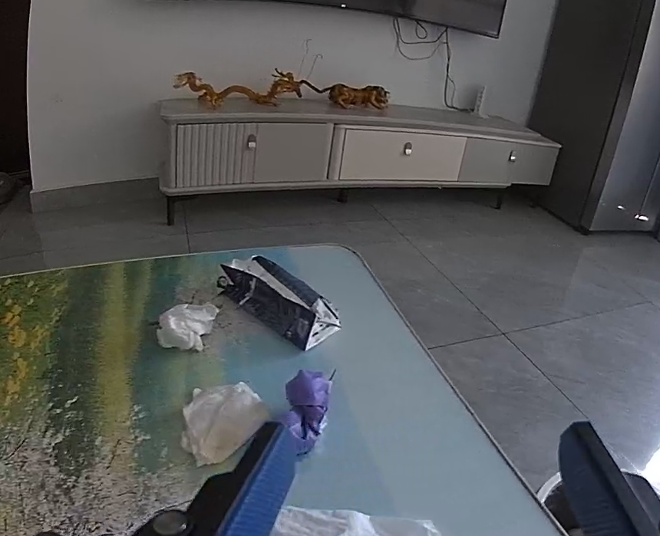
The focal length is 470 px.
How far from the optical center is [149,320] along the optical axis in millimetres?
437

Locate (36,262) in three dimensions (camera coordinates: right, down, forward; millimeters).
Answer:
(-1020, -38, 1392)

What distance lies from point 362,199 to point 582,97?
3.862 ft

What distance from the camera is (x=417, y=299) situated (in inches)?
54.20

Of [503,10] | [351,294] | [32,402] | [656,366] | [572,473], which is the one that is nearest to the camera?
[572,473]

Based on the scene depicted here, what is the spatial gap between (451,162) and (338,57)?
666 mm

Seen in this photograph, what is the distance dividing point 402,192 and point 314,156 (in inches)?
23.35

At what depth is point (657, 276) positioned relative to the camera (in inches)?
67.78

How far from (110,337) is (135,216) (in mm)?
1446

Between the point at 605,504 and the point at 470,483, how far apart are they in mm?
257

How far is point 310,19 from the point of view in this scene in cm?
171.2

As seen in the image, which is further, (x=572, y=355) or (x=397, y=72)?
(x=397, y=72)

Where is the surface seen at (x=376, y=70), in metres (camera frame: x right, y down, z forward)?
(0.170, -0.858, 1.920)

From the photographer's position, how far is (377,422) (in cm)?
34.8

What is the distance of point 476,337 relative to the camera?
4.067 ft

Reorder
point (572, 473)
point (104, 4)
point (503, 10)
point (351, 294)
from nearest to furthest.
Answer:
point (572, 473)
point (351, 294)
point (104, 4)
point (503, 10)

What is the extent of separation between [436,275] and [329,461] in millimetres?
1260

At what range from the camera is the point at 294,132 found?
65.74 inches

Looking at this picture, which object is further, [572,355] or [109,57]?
[109,57]

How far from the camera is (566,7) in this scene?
1.929 metres

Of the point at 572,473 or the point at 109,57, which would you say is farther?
the point at 109,57

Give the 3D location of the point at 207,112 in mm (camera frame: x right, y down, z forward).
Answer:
(-439, -534, 1539)

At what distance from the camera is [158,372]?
14.83 inches
